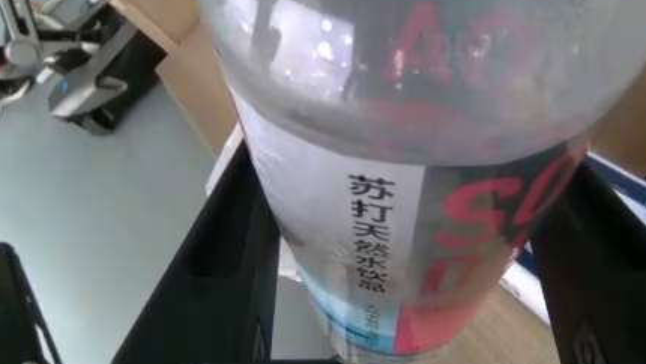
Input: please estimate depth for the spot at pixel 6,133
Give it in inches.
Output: 106.9in
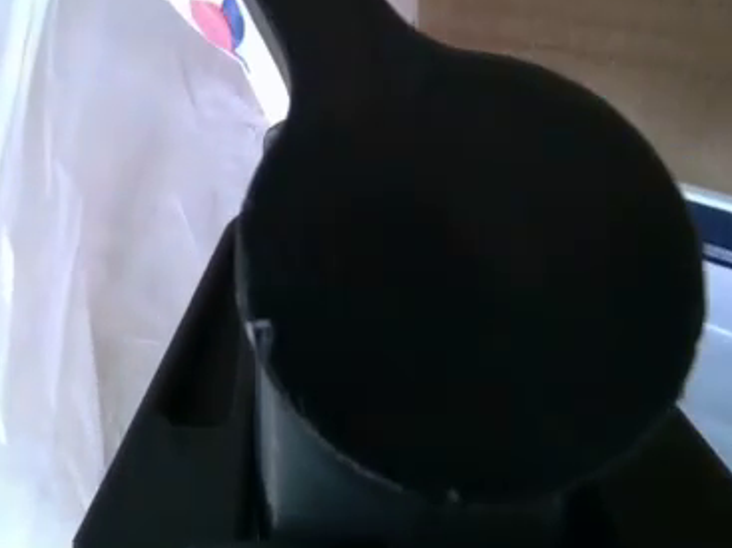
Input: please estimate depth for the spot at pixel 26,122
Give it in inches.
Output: 11.3in
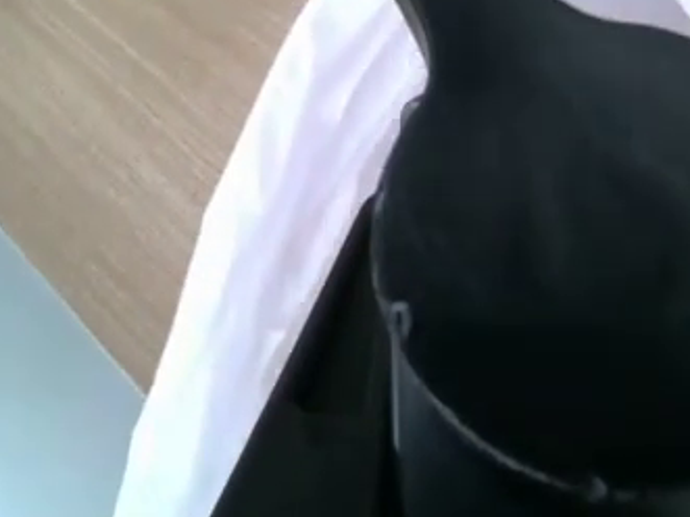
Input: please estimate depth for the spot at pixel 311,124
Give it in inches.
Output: 9.1in
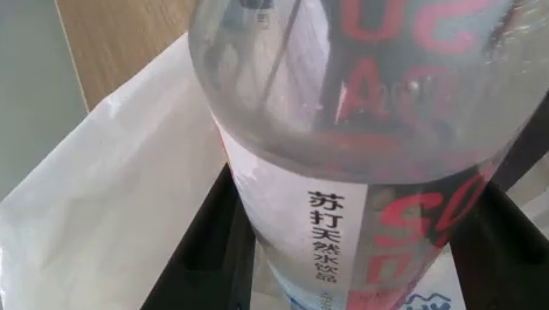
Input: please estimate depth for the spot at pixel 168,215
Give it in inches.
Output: 6.5in
